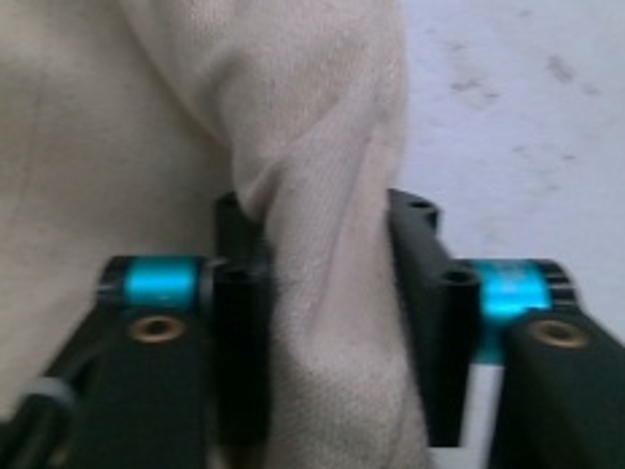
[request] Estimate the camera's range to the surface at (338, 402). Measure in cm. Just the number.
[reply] 7.7
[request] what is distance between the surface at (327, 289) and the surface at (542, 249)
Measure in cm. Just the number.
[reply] 11.4
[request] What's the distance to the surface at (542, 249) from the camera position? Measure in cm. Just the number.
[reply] 17.9
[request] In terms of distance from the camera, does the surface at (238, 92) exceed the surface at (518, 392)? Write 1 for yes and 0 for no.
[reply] 1
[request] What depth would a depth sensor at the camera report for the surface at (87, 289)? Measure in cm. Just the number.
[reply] 13.9
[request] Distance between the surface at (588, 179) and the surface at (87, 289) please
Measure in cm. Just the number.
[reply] 15.2
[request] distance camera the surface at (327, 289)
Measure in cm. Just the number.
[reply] 8.7
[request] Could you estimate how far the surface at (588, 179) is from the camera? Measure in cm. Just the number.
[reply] 18.9
